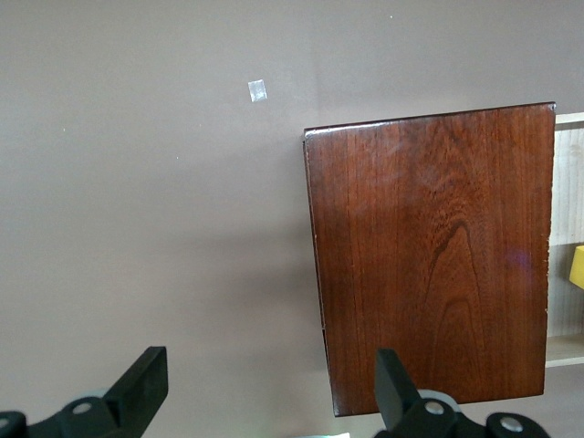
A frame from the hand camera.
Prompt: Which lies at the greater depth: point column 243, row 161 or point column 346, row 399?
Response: Point column 243, row 161 is the farther one.

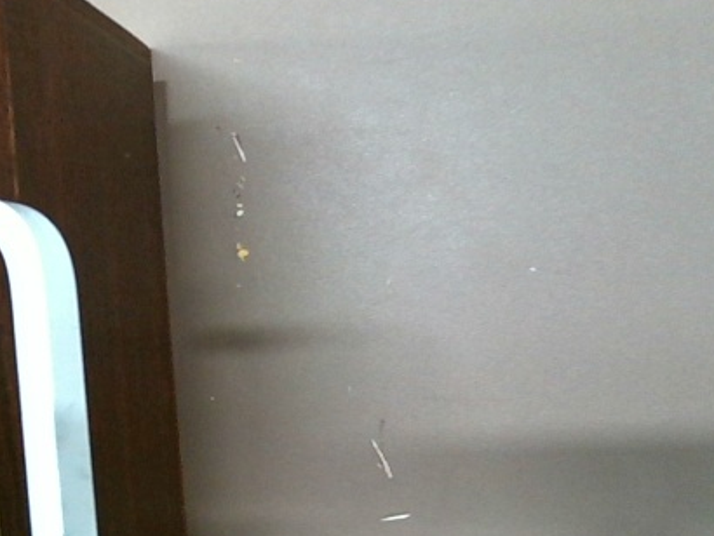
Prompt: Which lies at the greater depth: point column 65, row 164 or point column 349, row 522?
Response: Point column 349, row 522 is the farther one.

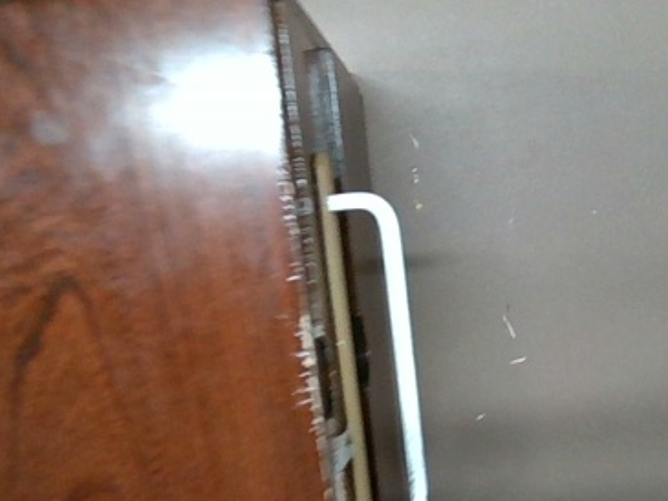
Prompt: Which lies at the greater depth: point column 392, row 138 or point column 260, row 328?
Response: Point column 392, row 138 is the farther one.

